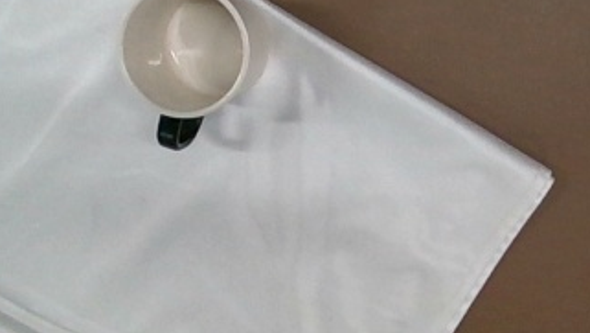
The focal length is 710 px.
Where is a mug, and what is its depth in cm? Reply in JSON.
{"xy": [193, 52], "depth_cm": 57.3}
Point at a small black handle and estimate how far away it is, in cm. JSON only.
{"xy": [177, 131], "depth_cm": 52.8}
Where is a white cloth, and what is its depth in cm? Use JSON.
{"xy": [278, 276], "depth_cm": 59.6}
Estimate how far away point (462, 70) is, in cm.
57.3
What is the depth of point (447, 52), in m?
0.57
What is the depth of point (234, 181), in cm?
58.7
